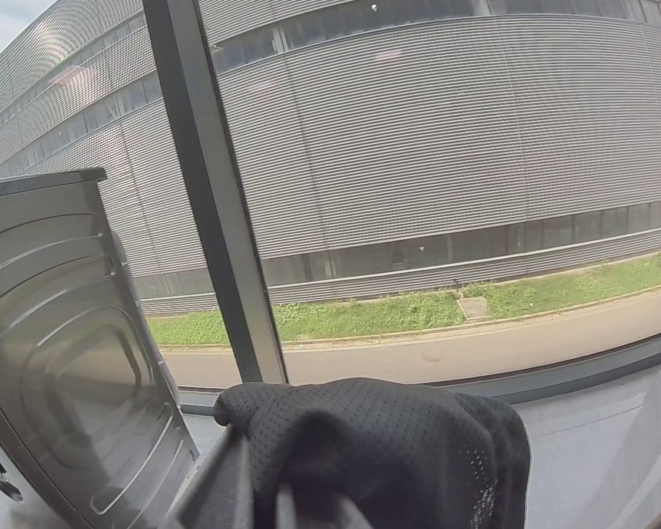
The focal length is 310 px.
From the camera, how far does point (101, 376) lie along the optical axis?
0.419 metres

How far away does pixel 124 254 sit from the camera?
1.731ft

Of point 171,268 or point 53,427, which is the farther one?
point 171,268

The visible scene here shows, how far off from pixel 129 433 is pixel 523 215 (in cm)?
98.3

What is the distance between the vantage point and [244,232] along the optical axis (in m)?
0.725

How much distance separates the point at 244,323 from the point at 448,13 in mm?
858

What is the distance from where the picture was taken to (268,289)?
82.0 centimetres

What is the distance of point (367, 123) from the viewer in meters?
0.652

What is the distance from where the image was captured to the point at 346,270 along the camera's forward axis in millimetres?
778

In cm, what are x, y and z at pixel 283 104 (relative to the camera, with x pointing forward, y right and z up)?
(64.8, -9.5, 36.9)

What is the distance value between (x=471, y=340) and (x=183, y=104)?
91.2 cm

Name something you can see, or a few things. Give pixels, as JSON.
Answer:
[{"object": "cloth", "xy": [385, 463]}]

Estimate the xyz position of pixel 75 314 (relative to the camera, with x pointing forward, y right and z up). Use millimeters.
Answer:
(385, -411, -88)

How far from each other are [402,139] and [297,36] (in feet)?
1.096

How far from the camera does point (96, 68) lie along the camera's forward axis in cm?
60.3

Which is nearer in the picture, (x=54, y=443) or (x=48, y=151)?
(x=54, y=443)

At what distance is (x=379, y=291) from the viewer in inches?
31.08

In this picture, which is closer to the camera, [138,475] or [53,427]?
[53,427]
